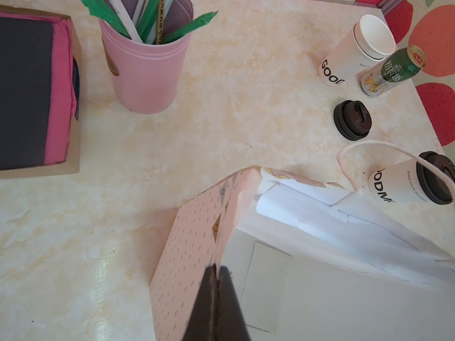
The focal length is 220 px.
Tell me how wide the loose black lid at pixel 352,120 is.
[A] 169 mm [B] 86 mm [C] 333 mm
B

How distant is the green drink can at pixel 393,70 from the loose black lid at pixel 352,120?
[A] 144 mm [B] 85 mm [C] 405 mm [D] 241 mm
A

Now determine: the loose black lid at pixel 352,120 or the takeout coffee at pixel 410,183, which is farther from the camera?
[A] the takeout coffee [B] the loose black lid
B

